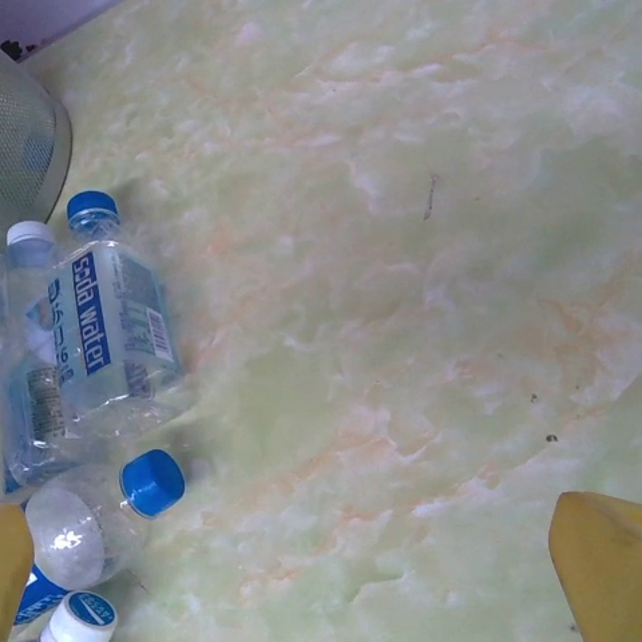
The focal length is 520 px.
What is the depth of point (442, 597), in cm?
22.0
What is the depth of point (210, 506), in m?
0.281
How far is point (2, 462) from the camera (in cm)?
29.9
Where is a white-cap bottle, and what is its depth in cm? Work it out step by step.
Position in the image: (83, 618)
Opposite edges: (52, 616), (115, 616)
Apparent size = 115 - 52 = 63 px
Real size ≈ 3.0 cm
Depth = focal length × real size / apparent size = 520 × 3.0 / 63 = 24.8 cm
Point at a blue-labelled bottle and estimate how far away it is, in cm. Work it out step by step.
Position in the image: (117, 351)
Opposite edges: (54, 325), (164, 302)
Apparent size = √((164 - 54)² + (325 - 302)²) = 112 px
Real size ≈ 6.3 cm
Depth = focal length × real size / apparent size = 520 × 6.3 / 112 = 29.2 cm
